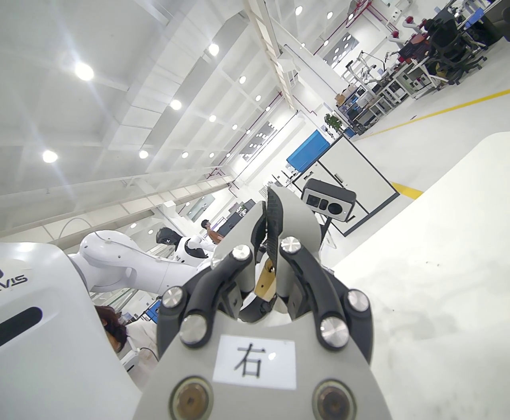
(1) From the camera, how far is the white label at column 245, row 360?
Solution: 5 centimetres.
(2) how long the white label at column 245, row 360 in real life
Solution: 2 centimetres.
